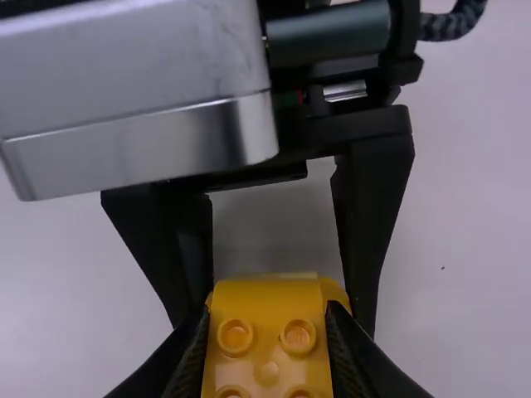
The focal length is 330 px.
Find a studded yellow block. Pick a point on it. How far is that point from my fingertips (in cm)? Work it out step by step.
Where the fingertips would meet: at (268, 322), depth ~ 9.5 cm
Studded yellow block: at (268, 350), depth ~ 8.4 cm
Forward = object depth - fingertip depth = 8.4 - 9.5 = -1.1 cm
Right of the fingertips ~ 0.0 cm
Down from the fingertips ~ 0.4 cm
Distance = sqrt(forward**2 + right**2 + down**2) = sqrt((-1.1)**2 + 0.0**2 + 0.4**2) = 1.2 cm
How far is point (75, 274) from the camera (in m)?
0.17
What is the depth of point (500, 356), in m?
0.13
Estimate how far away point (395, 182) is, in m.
0.10
